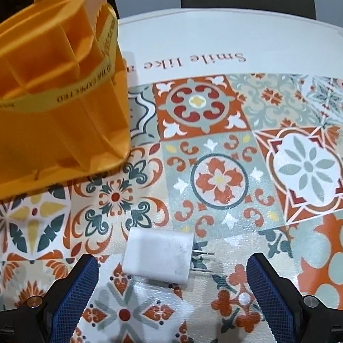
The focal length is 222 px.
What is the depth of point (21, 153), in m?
0.159
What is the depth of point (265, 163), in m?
0.191
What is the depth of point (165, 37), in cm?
30.8
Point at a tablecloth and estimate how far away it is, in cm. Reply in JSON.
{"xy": [295, 166], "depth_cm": 18.7}
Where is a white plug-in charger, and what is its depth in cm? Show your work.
Pixel: (158, 254)
Opposite edges: (154, 279), (161, 229)
Span in the image = √((161 - 154)² + (279 - 229)²) = 50 px
Real span ≈ 3.5 cm
Depth = focal length · real span / span in the image = 222 · 3.5 / 50 = 15.5 cm
